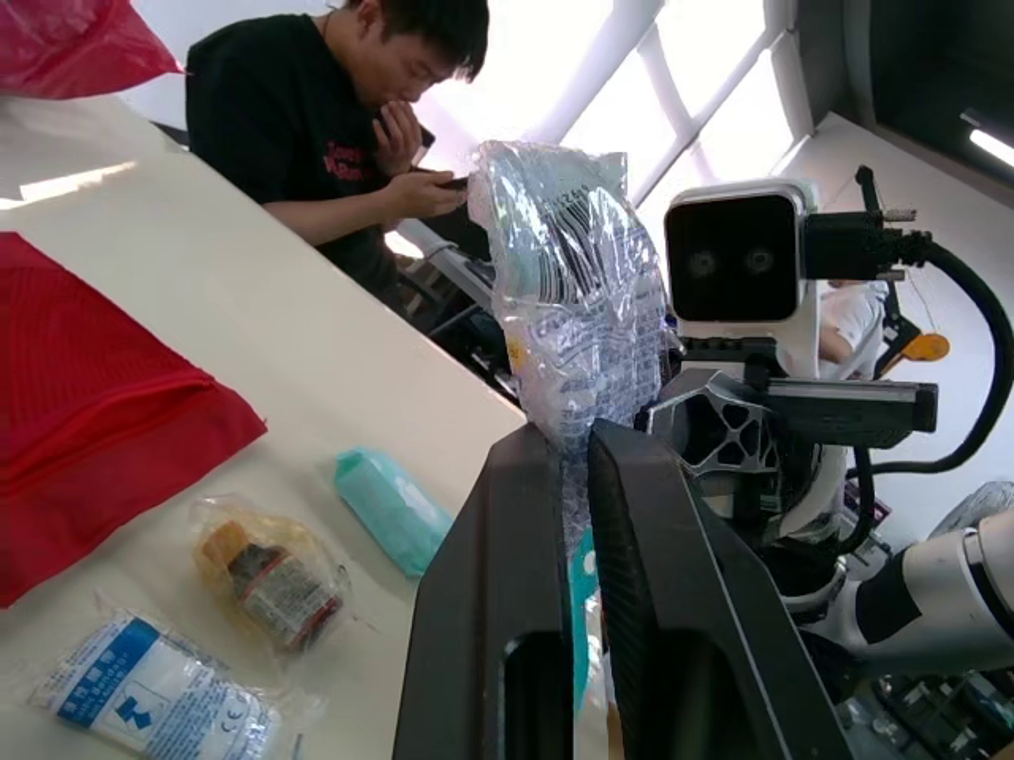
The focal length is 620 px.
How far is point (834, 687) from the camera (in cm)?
34.4
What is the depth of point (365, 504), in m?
0.347
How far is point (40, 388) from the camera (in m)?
0.256
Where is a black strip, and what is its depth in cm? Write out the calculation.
Pixel: (884, 605)
Edge pixels: (856, 606), (908, 592)
Span in the image = sqrt((908 - 856)**2 + (606 - 592)**2) = 54 px
Actual span ~ 2.8 cm
Distance from the camera = focal length * actual span / span in the image = 620 * 2.8 / 54 = 32.1 cm
